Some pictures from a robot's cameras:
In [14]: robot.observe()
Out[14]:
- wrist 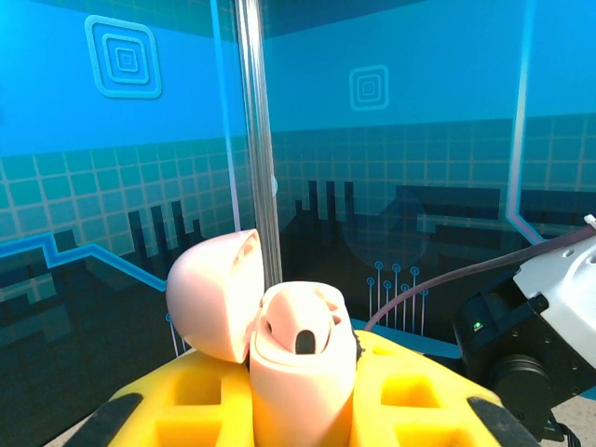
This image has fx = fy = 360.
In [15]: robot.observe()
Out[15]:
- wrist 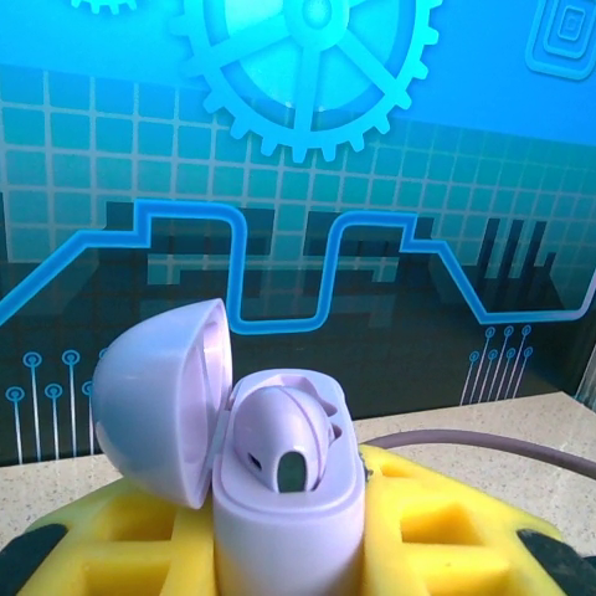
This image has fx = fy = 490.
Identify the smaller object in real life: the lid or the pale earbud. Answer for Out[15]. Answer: pale earbud
